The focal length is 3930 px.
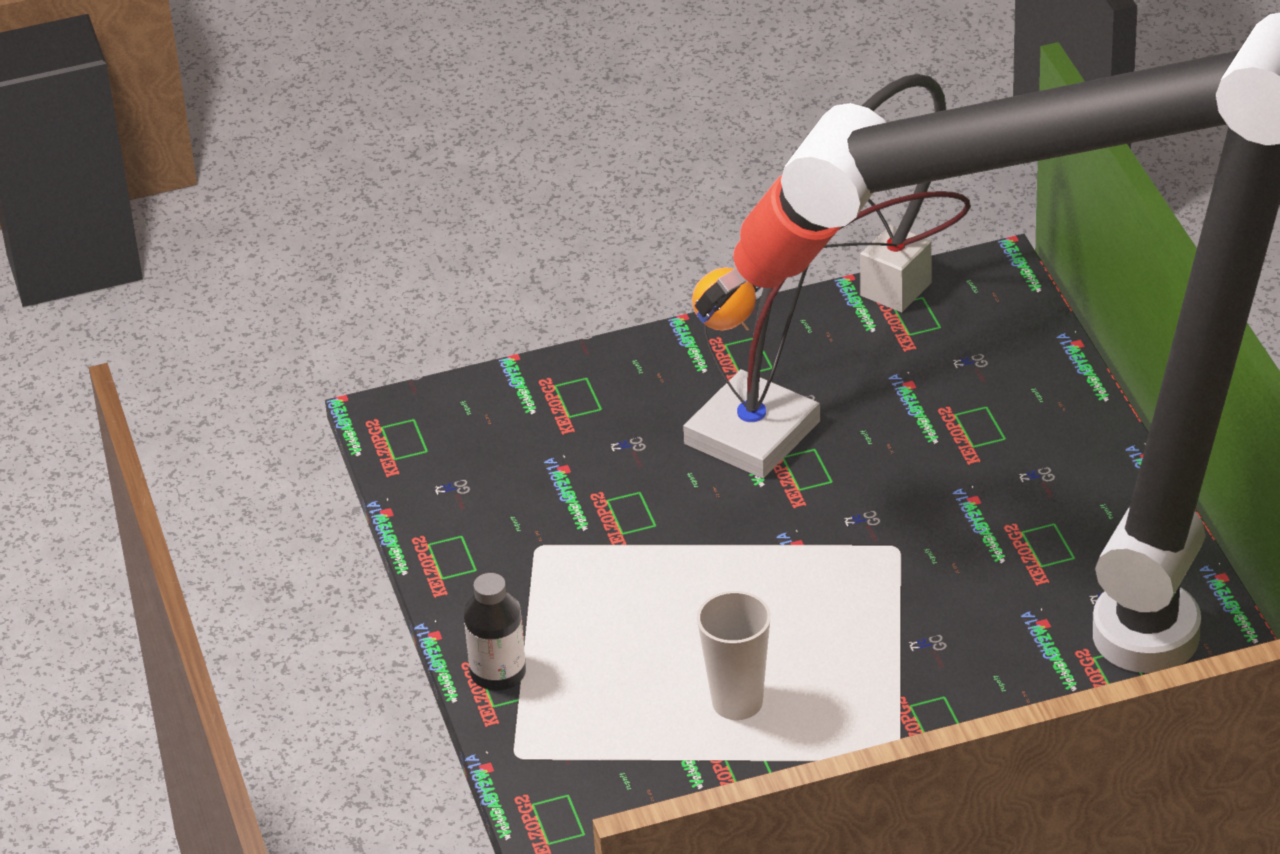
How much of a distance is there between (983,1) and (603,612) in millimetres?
1994

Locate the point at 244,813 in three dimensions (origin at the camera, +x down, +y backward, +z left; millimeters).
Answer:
(349, -3546, 357)

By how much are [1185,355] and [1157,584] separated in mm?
277

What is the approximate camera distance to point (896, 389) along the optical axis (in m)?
4.097

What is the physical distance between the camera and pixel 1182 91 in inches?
131.09

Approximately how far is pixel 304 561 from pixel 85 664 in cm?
30.2

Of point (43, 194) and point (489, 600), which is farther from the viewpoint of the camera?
point (43, 194)

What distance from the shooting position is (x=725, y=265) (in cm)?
520.7

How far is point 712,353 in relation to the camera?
4034mm

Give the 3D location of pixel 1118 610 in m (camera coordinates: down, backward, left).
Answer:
(0.176, -3.775, -0.460)

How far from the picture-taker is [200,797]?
3907 millimetres

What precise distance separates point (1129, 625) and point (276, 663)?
1.296m

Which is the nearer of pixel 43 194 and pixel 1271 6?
pixel 43 194

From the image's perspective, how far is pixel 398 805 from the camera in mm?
4509

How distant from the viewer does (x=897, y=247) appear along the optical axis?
13.668 feet

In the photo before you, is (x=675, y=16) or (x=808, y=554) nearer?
(x=808, y=554)

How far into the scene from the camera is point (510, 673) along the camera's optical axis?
12.421 feet
